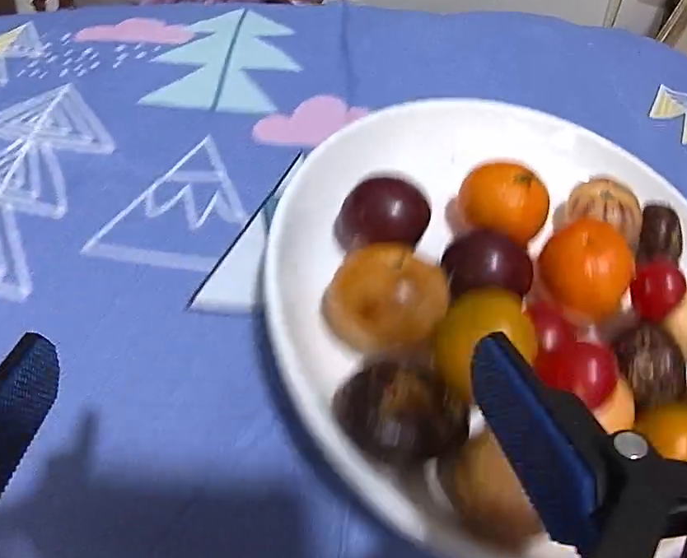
Which of these two is further from the camera: pixel <386, 439>, pixel <388, 244>?
Of pixel <386, 439> and pixel <388, 244>, the more remote from the camera is pixel <388, 244>.

Which of these is closer to the viewer: pixel <421, 109> or pixel <555, 292>?
Pixel <421, 109> and pixel <555, 292> differ in depth, and the closer of them is pixel <555, 292>.

Estimate how far pixel <555, 292> lies from pixel <386, 439> in the physical scene.
The segment joining pixel <386, 439> and pixel <555, 292> has a length of 10.8 cm.

How much distance separates the camera from pixel <359, 10>?
From the viewpoint of this photo, pixel <359, 10> is 39.5 cm away.

What depth would a depth sensor at the camera report for pixel <321, 485>?
Relative to the camera, pixel <321, 485> sits at a depth of 17.4 cm.

Quick one: depth of pixel <273, 423>?
The distance from the camera to pixel <273, 423> is 18.6 cm.

